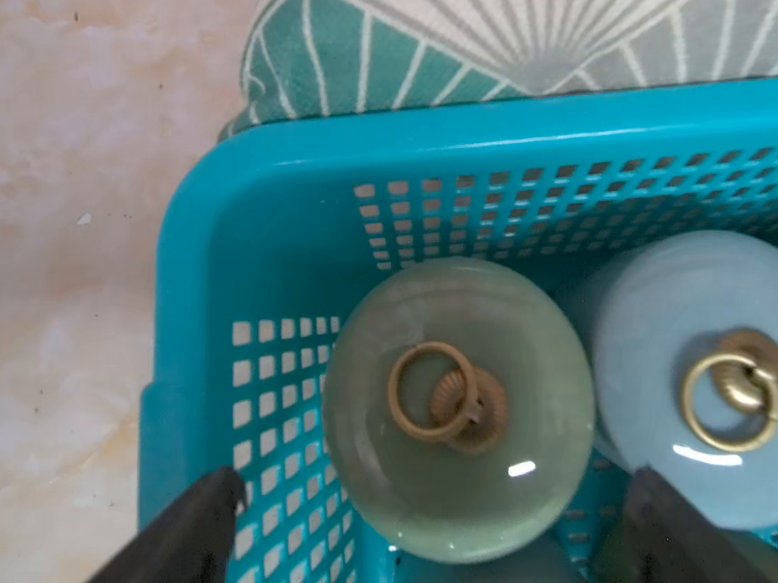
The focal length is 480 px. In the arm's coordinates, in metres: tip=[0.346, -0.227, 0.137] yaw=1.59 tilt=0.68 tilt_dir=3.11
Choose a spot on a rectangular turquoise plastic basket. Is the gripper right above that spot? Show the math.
Rectangular turquoise plastic basket: pixel (529, 184)
Going straight down, the gripper lands at: (420, 455)
Error right in the picture ≈ 0.035 m
Error up in the picture ≈ 0.073 m
Picture right, in the arm's axes = (cos(yaw), sin(yaw)) = (cos(1.59), sin(1.59)) = (-0.019, 1.000)
Picture up, in the arm's axes = (-sin(yaw), cos(yaw)) = (-1.000, -0.019)
Move = error right · picture right + error up · picture up = 0.035 · (-0.019, 1.000) + 0.073 · (-1.000, -0.019) = (-0.074, 0.034) m
Target = tip + move = (0.346, -0.227) + (-0.074, 0.034) = (0.272, -0.193) m
Length of the move = √((-0.074)² + 0.034²) = 0.081 m
Lined up (within 0.02 m)? 0.081 ≥ 0.02, so no
